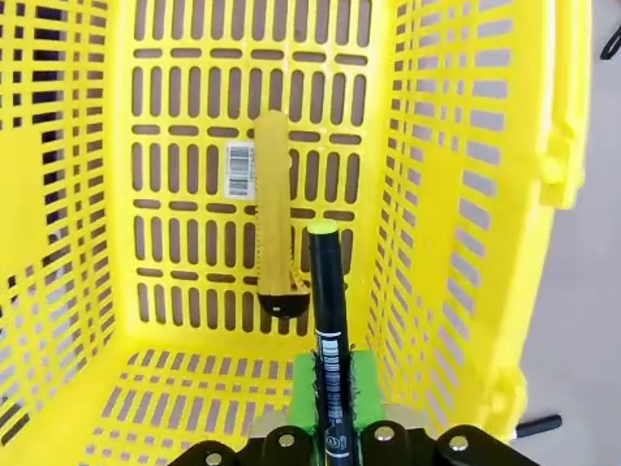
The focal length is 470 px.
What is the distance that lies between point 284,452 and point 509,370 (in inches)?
3.86

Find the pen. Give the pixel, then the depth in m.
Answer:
(327, 315), 0.130 m

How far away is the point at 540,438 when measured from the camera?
15.87 inches

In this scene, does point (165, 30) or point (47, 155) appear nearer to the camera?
point (47, 155)

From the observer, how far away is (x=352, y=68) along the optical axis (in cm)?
29.7

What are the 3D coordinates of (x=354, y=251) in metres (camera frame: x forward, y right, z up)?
(0.335, 0.032, -0.013)

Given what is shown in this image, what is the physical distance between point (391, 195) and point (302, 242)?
77 millimetres

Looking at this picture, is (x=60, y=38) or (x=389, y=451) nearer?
(x=389, y=451)

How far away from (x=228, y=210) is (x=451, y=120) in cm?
18.1

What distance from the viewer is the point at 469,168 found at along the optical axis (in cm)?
18.2

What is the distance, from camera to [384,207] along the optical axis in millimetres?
308

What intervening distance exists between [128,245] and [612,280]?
0.402 m

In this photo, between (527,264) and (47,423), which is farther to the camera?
(47,423)

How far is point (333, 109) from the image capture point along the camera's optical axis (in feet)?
1.013

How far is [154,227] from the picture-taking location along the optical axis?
33.3 cm

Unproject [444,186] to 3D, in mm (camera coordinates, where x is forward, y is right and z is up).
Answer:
(207, 61, 21)

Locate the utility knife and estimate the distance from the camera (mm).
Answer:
[272, 211], 312 mm

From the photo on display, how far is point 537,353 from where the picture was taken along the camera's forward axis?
0.372 metres

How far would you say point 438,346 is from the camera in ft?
0.680
